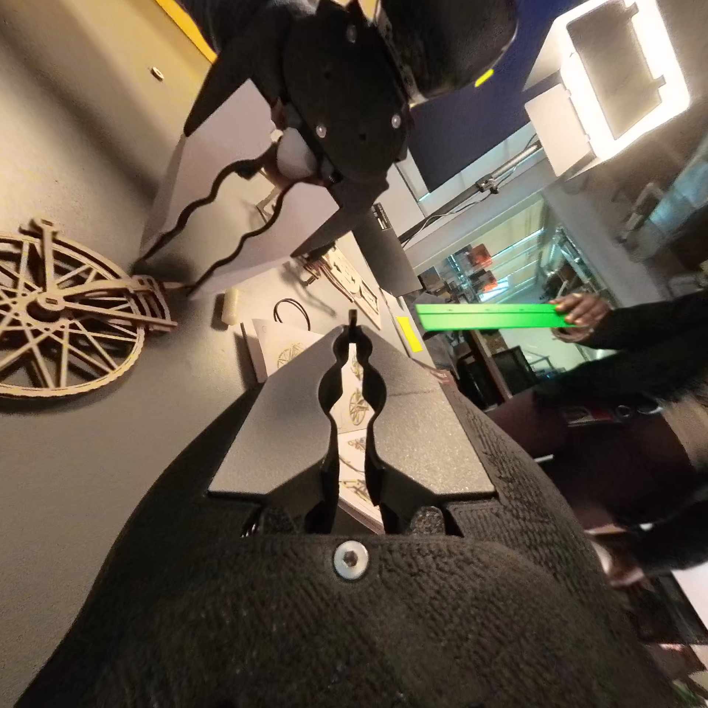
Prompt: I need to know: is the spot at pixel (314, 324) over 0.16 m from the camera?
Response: yes

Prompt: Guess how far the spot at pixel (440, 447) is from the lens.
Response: Its depth is about 7.5 cm.

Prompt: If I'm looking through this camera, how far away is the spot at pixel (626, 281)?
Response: Close to 406.4 cm.

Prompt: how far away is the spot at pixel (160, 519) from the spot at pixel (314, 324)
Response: Around 23.9 cm.

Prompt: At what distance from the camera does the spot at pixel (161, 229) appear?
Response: 14.9 cm or so.

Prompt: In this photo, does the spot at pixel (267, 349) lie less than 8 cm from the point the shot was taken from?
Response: no

